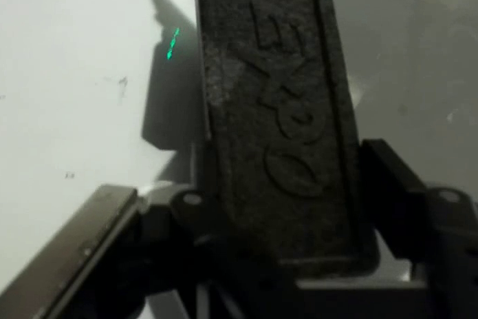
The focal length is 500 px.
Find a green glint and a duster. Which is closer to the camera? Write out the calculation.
Green glint: pixel (173, 43), depth ≈ 23.6 cm
Duster: pixel (269, 71), depth ≈ 16.5 cm
Depths: 16.5 < 23.6
Answer: duster
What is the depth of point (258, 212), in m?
0.149
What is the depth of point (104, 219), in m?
0.111
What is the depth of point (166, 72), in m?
0.230
